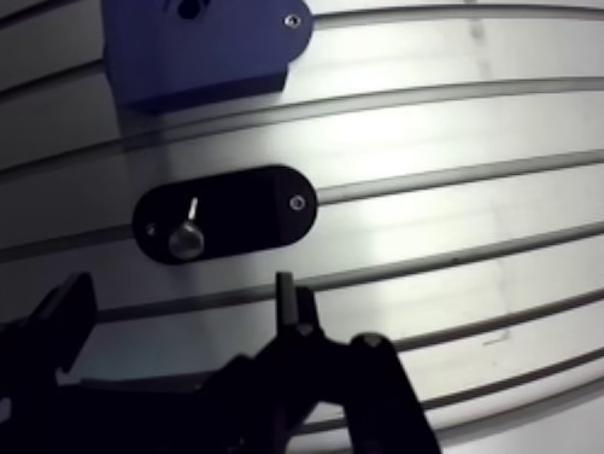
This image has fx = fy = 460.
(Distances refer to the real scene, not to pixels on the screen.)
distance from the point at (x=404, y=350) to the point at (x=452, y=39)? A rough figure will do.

20 cm

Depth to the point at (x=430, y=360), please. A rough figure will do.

28 cm

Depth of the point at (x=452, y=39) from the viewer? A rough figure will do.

25 cm

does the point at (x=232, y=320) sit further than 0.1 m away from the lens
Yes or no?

yes

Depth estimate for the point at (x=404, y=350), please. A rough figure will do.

28 cm

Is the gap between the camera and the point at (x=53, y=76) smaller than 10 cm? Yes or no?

no

